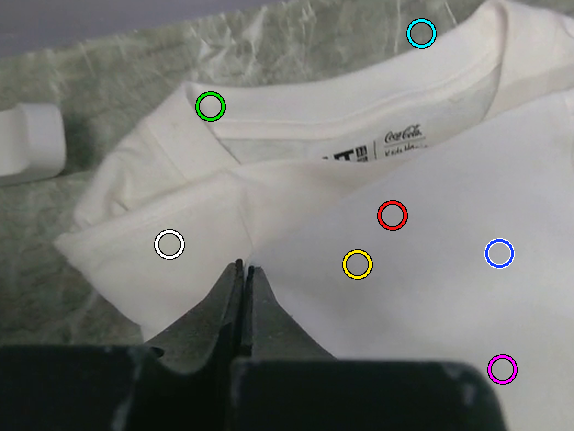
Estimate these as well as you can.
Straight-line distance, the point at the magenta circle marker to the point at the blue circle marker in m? 0.049m
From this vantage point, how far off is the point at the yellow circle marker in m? 0.184m
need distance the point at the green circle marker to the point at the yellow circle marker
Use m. 0.101m
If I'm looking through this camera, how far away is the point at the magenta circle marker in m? 0.184m
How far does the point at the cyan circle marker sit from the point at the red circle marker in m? 0.094m
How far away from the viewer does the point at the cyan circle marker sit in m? 0.212m
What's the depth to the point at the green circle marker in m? 0.205m
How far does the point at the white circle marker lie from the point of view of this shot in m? 0.182m
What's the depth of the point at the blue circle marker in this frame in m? 0.189m
